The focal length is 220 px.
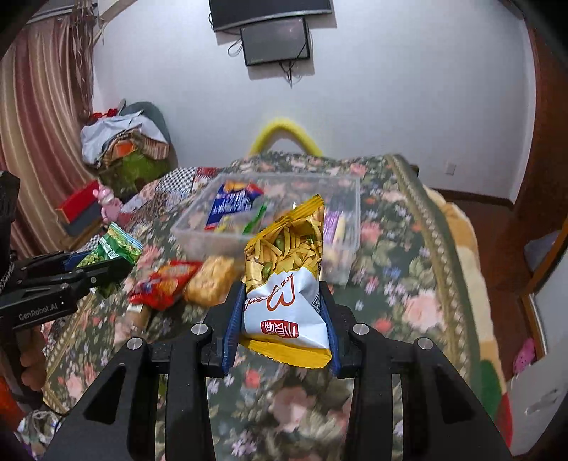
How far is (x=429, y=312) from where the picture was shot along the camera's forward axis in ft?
0.659

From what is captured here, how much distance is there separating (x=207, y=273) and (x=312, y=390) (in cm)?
19.3

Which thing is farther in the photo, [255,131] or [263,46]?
[255,131]

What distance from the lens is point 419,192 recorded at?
40.2cm

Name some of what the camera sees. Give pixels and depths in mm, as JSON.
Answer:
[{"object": "yellow pack", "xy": [288, 284], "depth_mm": 98}]

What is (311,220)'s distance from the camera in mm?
106

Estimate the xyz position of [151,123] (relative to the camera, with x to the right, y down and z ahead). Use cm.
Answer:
(-91.9, -82.1, 126.0)

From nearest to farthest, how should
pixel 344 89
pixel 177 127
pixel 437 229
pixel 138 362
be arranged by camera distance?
pixel 138 362
pixel 437 229
pixel 344 89
pixel 177 127

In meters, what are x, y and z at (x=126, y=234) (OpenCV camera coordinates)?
(-0.134, 0.000, 0.163)

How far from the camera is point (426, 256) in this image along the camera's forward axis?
26.2cm

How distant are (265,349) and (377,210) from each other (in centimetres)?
36.3

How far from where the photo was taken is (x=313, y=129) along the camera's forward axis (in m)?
1.308

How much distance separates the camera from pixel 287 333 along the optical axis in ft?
0.268

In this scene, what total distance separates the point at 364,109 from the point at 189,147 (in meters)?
1.307

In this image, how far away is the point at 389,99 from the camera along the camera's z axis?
104.6 cm

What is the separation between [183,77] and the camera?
1167 millimetres

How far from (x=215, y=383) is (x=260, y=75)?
4.919 ft
